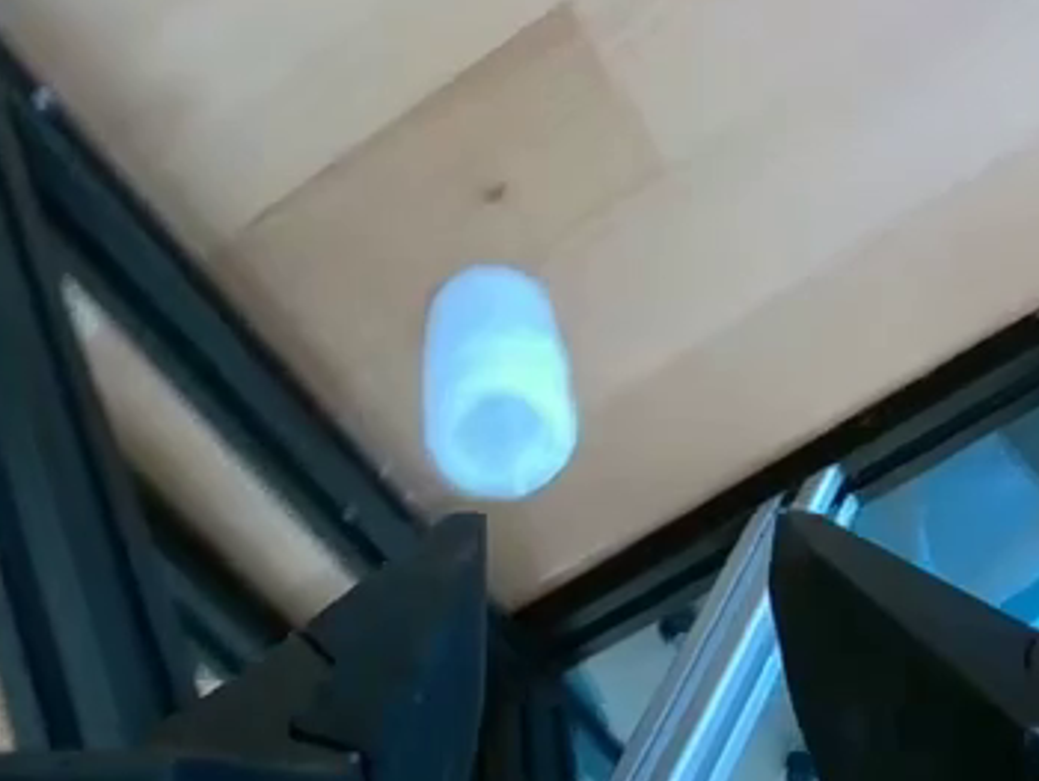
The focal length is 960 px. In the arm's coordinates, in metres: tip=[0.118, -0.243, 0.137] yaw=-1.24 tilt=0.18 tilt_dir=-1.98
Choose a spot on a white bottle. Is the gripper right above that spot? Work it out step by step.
White bottle: at (500, 381)
Spot straight below the gripper: (493, 198)
Error right in the image ≈ -0.005 m
Error up in the image ≈ -0.023 m
Image right, in the arm's axes = (cos(yaw), sin(yaw)) = (cos(-1.24), sin(-1.24)) = (0.325, -0.946)
Image up, in the arm's axes = (-sin(yaw), cos(yaw)) = (0.946, 0.325)
Move = error right × image right + error up × image up = -0.005 × (0.325, -0.946) + (-0.023) × (0.946, 0.325) = (-0.023, -0.003) m
New position = tip + move = (0.118, -0.243) + (-0.023, -0.003) = (0.095, -0.246) m
Length of the move = √((-0.023)² + (-0.003)²) = 0.023 m
Lined up (within 0.02 m)? 0.023 ≥ 0.02, so no
